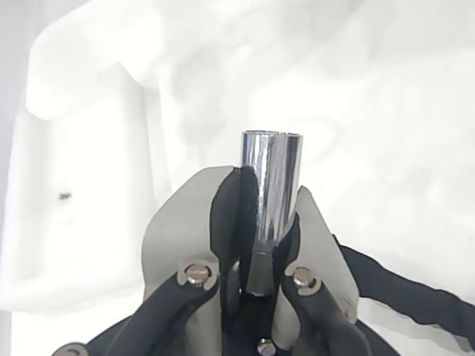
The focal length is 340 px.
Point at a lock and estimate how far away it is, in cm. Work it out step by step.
Position in the image: (270, 184)
Edges: (262, 295), (273, 131)
Span in pixels = sqrt((273 - 262)^2 + (295 - 131)^2) = 164 px
True span: about 4.9 cm
Distance from the camera = focal length * true span / span in pixels = 340 * 4.9 / 164 = 10.2 cm
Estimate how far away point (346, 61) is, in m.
0.35
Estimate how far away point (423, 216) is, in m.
0.27
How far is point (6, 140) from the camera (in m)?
1.61
